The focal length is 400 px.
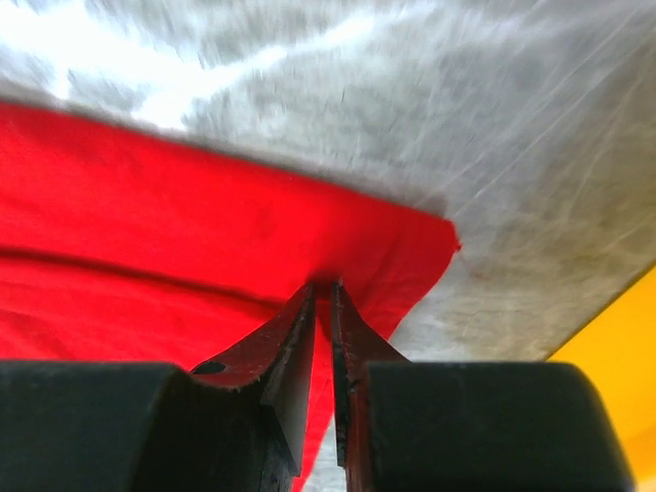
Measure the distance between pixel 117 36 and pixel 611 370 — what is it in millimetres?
187

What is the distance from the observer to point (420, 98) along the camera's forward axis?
0.109 m

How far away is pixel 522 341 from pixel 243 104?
0.495 ft

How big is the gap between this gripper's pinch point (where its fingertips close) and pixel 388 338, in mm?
45

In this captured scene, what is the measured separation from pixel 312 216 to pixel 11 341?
5.89 inches

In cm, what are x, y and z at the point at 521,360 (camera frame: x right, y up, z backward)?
(8.6, -5.4, -18.6)

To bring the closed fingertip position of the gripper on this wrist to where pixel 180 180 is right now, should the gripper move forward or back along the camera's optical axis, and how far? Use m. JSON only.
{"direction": "back", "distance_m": 0.026}

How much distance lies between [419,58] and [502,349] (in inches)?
5.27

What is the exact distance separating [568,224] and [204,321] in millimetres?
140

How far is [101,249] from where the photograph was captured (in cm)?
14.1

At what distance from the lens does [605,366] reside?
0.481 feet

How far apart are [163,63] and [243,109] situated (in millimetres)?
23

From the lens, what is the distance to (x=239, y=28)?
9.8 centimetres

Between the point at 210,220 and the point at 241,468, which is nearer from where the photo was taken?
the point at 241,468

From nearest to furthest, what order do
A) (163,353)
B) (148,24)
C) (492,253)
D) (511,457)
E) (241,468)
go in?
(511,457) < (241,468) < (148,24) < (492,253) < (163,353)

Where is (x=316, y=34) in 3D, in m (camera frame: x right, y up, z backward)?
(-0.005, 0.052, -0.099)

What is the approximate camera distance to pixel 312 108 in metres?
0.111

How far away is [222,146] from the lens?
0.119 metres

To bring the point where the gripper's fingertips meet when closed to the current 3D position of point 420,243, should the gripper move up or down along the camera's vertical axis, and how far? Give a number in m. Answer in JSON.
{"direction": "up", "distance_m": 0.019}

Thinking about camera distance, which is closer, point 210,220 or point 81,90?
point 81,90

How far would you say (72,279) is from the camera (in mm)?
147

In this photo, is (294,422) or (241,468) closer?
(241,468)

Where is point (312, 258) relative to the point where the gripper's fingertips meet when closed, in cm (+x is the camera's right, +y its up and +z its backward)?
(-0.3, 1.3, 0.4)

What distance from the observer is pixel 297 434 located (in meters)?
0.114

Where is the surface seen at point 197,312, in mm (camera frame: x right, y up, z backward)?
(-55, -27, -159)

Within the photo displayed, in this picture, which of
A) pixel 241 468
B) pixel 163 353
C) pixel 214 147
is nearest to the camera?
pixel 241 468

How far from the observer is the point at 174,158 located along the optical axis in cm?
11.9
